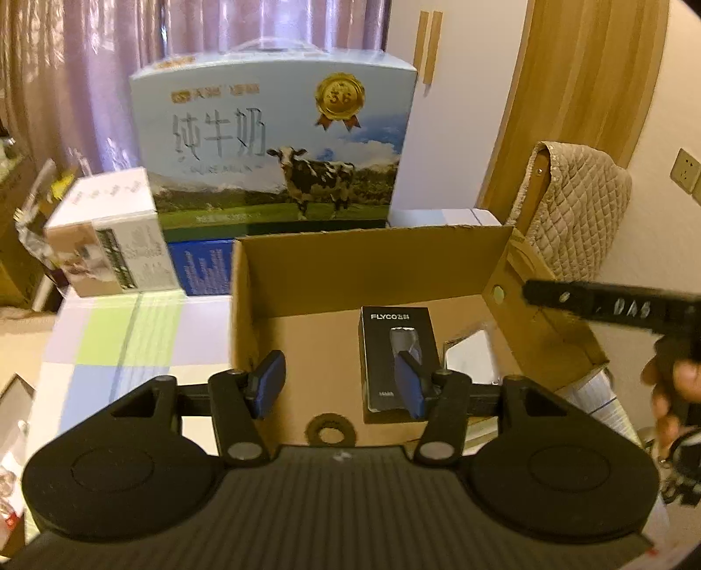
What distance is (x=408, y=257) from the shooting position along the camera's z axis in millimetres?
370

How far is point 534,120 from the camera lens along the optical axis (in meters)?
0.50

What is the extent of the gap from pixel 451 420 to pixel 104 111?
1549 millimetres

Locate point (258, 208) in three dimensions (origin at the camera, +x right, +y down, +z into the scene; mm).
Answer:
(-90, -75, 343)

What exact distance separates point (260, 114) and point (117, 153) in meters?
1.32

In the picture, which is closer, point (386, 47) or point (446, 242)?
point (446, 242)

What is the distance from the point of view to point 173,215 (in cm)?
32.5

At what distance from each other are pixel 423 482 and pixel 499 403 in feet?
0.16

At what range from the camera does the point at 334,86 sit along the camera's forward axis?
262mm

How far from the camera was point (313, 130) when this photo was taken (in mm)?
291

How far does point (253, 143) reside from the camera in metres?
0.29

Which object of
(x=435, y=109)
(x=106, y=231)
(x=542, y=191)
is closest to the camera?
(x=106, y=231)

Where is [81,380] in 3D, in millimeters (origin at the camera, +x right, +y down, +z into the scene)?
(-323, 128, 296)

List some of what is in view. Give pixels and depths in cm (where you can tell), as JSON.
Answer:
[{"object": "open cardboard box", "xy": [368, 267], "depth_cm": 36.9}, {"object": "large pale-blue milk carton", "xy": [272, 145], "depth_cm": 29.4}, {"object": "black shaver box", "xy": [396, 350]}, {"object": "plastic-wrapped packet", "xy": [471, 358]}, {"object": "checked tablecloth", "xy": [131, 333], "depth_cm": 35.8}]

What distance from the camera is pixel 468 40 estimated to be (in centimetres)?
54.6

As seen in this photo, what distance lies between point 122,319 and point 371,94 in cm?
40.9

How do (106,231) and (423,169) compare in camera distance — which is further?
(423,169)

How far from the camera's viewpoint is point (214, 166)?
0.977ft
